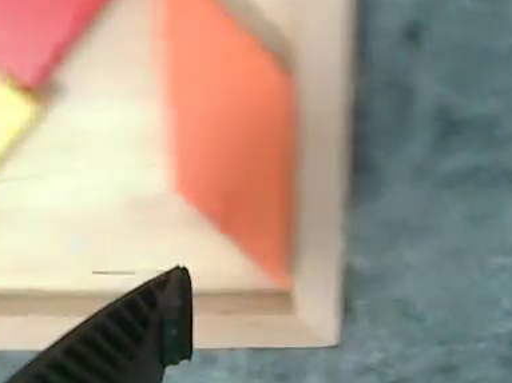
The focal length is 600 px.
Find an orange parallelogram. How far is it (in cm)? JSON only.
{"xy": [229, 124], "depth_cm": 13.1}
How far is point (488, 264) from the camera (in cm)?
14.7
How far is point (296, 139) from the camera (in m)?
0.132
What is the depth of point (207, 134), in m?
0.131
